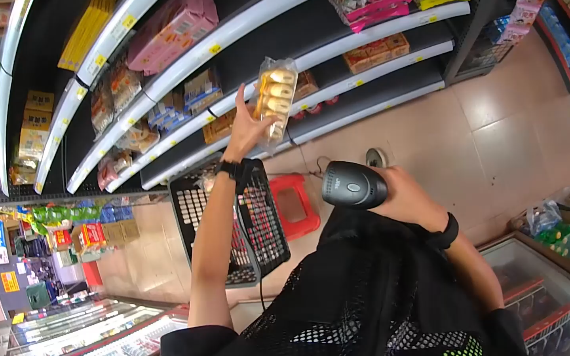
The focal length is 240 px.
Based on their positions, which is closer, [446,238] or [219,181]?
[446,238]

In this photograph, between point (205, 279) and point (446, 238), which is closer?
point (446, 238)

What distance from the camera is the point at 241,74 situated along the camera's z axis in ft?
2.294

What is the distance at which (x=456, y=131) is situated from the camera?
1.158 metres

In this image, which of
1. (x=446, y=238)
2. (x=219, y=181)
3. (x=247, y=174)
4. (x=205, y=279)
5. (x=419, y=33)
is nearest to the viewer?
(x=446, y=238)

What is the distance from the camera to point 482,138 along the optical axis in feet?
3.554

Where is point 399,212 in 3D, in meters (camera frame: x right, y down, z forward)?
(0.162, 0.048, 0.316)

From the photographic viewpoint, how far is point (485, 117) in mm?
1063

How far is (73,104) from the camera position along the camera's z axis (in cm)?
40.7

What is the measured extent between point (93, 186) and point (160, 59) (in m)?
1.132

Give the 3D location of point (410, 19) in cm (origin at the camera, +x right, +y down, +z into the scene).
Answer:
(34.7, -43.5, 49.9)

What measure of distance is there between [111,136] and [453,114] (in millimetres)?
1677

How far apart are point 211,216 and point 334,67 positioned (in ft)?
2.245

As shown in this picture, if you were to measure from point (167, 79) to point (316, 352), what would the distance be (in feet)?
1.966

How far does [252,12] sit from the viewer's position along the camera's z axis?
0.393 m

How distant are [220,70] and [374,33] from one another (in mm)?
468

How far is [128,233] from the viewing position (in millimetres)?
2224

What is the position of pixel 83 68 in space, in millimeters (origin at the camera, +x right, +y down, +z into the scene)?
(-410, -228, 331)

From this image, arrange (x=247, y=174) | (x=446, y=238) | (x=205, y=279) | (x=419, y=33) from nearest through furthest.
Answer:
(x=446, y=238) < (x=205, y=279) < (x=247, y=174) < (x=419, y=33)

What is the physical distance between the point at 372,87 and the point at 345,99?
0.161 meters

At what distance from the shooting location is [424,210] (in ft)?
0.995

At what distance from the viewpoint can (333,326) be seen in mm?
224
